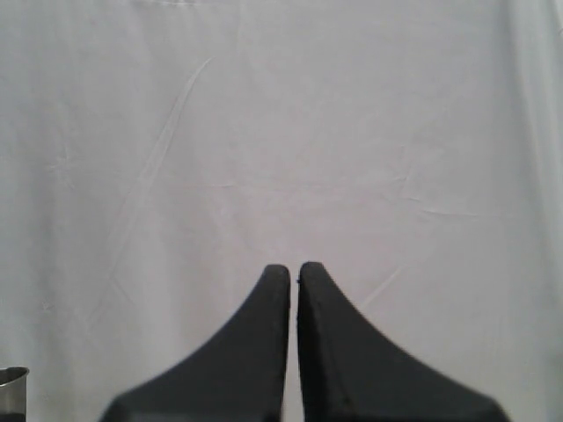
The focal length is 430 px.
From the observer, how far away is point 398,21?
79.2 centimetres

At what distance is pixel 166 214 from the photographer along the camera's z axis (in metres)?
0.788

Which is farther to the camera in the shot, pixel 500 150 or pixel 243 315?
pixel 500 150

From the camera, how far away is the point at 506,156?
0.754m

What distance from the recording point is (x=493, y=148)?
75.7 cm

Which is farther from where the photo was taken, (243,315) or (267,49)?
(267,49)

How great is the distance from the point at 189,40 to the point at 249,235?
0.380m

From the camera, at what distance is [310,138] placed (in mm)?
782

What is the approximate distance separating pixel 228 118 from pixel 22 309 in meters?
0.503

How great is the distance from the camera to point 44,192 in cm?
80.4

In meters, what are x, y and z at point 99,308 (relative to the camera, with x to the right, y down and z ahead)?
(-0.322, 0.202, 0.776)

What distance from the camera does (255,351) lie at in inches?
2.82

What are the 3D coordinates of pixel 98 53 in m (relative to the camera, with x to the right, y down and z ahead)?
(-0.344, -0.266, 0.824)

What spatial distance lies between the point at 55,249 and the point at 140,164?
21.4 centimetres

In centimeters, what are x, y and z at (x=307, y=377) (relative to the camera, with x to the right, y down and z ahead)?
(0.6, 4.1, 9.8)

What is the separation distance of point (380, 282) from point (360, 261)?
0.160 ft

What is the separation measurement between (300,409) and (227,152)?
18.11 inches

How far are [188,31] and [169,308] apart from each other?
0.510 m

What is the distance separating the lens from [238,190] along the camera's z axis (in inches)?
30.76

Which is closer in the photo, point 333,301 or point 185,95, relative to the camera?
point 333,301

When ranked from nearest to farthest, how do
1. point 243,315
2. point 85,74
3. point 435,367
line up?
point 243,315 < point 435,367 < point 85,74

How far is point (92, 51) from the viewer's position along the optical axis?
825mm

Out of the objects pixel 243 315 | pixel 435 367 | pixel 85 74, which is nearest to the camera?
pixel 243 315
